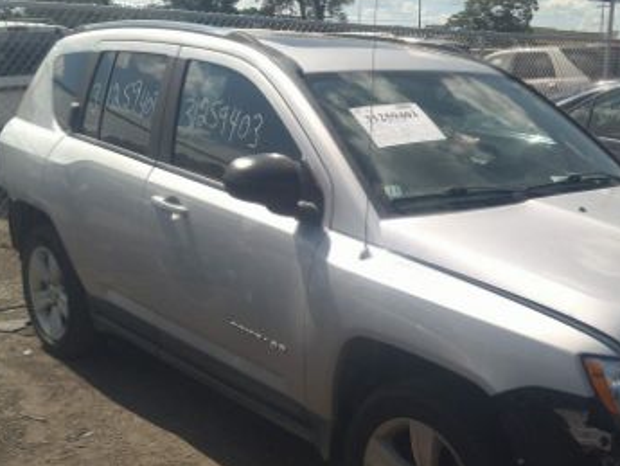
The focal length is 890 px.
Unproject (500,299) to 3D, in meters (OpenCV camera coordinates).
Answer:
(0.57, 0.20, 2.61)

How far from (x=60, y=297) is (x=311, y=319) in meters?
2.43

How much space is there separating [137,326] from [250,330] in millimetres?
1036

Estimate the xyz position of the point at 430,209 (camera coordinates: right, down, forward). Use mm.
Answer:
(429, -84, 3143)

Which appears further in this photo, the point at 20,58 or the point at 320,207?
the point at 20,58

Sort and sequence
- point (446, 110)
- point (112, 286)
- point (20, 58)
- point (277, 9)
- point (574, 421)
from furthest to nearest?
point (277, 9), point (20, 58), point (112, 286), point (446, 110), point (574, 421)

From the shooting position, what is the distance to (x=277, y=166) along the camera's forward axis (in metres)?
3.16

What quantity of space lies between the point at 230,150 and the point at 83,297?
64.0 inches

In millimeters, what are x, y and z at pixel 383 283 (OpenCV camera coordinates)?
(242, 165, 2905)

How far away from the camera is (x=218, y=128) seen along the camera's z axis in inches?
151

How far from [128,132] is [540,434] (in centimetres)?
272

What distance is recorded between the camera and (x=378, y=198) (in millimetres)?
3131

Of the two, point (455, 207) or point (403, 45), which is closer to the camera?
point (455, 207)

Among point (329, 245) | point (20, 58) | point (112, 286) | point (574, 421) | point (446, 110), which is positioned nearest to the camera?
point (574, 421)

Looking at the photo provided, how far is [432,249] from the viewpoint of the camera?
9.42 feet

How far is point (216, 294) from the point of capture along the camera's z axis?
3680 mm

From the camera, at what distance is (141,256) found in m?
4.17

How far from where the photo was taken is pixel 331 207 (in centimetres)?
321

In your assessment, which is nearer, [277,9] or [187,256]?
[187,256]

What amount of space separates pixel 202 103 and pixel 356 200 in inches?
44.8

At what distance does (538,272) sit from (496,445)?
537 mm

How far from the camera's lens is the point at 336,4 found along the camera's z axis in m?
55.3

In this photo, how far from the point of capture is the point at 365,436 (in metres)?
3.03
